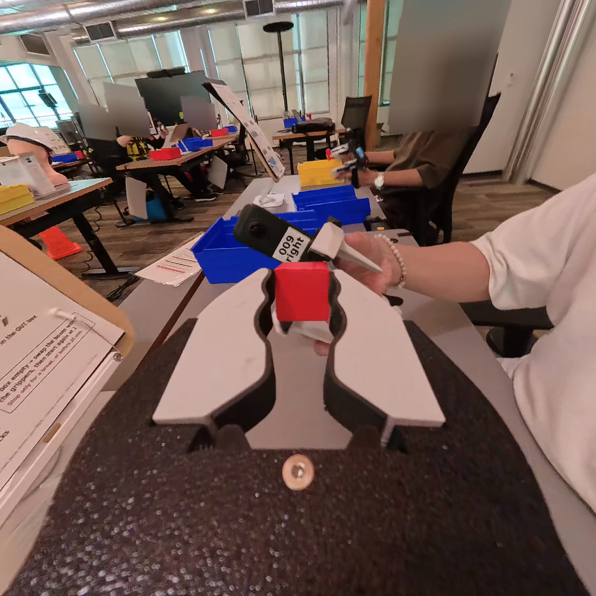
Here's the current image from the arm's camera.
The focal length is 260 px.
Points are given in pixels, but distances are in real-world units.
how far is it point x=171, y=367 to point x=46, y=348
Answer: Approx. 1.1 ft.
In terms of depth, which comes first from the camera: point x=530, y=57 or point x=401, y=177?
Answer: Point x=401, y=177.
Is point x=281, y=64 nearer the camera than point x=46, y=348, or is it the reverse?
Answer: Point x=46, y=348.
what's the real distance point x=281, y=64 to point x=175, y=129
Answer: Approx. 6.6 ft.
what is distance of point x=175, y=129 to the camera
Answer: Approx. 10.1 ft.
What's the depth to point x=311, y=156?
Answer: Approx. 10.1 ft.
